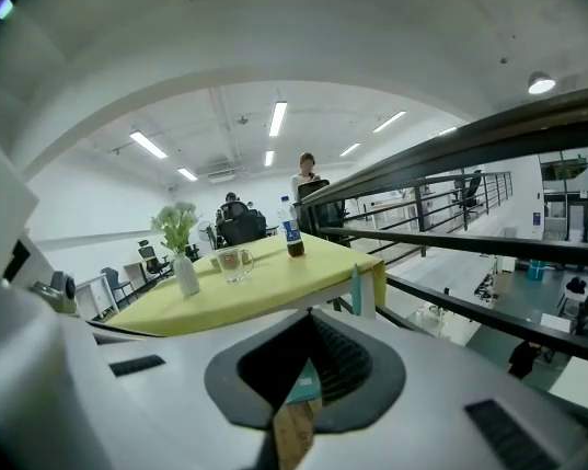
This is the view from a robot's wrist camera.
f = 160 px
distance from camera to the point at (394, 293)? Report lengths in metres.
1.379 metres.
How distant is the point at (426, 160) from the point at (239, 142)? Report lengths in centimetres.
525.7 centimetres.
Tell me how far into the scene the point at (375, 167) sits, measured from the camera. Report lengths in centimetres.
44.5 centimetres.
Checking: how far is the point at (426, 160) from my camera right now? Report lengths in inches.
11.0 inches.
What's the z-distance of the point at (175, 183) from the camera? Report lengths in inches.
219.7 inches.
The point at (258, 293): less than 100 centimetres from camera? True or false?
True.
